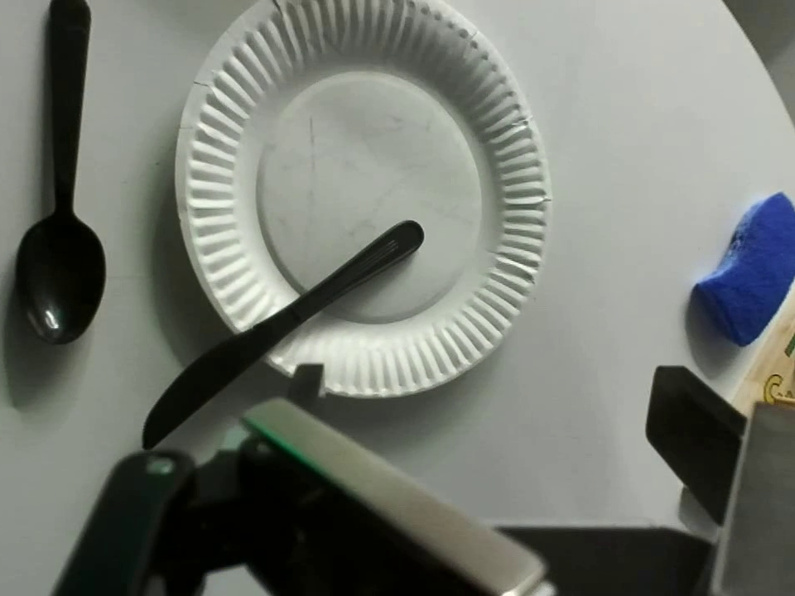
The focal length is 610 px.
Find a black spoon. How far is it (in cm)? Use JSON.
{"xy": [61, 272], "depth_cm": 26.8}
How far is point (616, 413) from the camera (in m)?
0.422
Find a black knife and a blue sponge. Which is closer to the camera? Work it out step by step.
Black knife: at (299, 315), depth ≈ 31.1 cm
Blue sponge: at (753, 270), depth ≈ 45.1 cm
Compare the depths: 31.1 < 45.1
Answer: black knife
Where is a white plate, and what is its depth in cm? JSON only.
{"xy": [373, 149], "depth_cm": 33.7}
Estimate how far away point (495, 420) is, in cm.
37.9
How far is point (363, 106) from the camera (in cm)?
33.3
